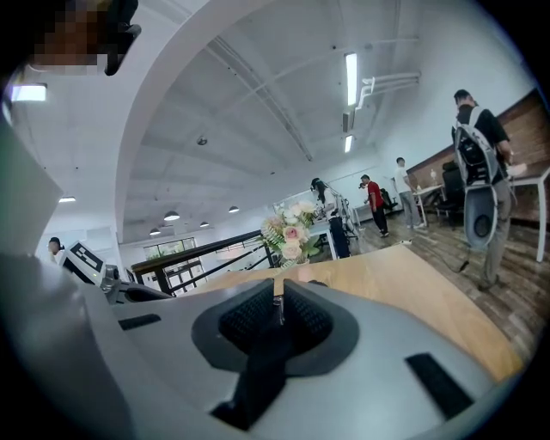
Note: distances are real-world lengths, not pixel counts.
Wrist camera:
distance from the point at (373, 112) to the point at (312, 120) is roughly 1.77 m
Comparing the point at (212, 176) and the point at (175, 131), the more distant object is the point at (212, 176).
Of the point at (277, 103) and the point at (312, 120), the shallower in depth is the point at (277, 103).
